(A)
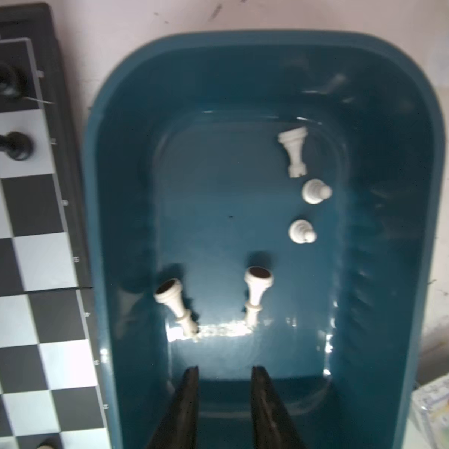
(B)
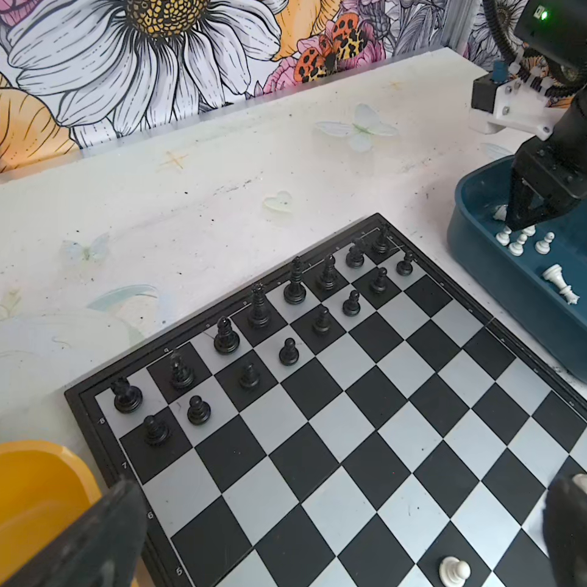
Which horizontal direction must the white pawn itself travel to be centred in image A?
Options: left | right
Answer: left
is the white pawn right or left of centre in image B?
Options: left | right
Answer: right
